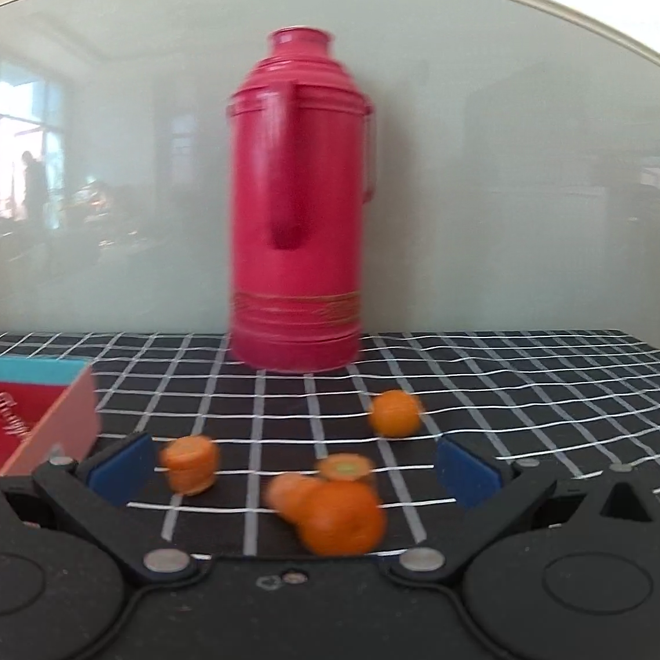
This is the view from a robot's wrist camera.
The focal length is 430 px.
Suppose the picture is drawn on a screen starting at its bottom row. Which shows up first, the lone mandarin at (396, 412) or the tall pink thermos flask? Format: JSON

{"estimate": "the lone mandarin"}

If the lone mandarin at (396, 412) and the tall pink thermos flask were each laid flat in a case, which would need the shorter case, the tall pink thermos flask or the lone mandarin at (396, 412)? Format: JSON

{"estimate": "the lone mandarin"}

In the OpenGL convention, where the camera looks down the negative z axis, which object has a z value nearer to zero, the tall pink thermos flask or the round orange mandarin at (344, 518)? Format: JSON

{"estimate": "the round orange mandarin"}

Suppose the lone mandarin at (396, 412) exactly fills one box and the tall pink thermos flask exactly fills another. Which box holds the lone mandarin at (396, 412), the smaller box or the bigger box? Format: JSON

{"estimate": "the smaller box"}

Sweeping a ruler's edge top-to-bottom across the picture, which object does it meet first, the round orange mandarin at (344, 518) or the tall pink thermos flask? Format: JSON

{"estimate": "the tall pink thermos flask"}

